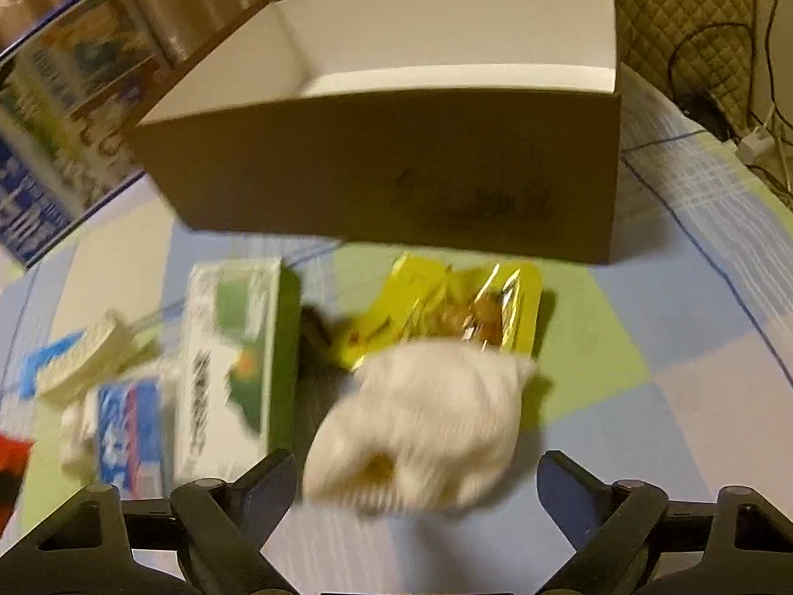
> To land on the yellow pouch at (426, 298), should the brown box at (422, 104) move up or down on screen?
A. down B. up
A.
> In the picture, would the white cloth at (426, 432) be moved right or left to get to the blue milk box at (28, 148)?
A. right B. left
B.
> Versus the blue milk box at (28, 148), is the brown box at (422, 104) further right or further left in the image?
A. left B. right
B.
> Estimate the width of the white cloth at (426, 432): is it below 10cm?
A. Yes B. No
A.
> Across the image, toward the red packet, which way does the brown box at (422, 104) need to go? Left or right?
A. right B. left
B.
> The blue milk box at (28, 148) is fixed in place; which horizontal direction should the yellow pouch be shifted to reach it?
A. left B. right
A.
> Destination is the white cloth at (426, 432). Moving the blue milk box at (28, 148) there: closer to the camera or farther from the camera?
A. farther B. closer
B.
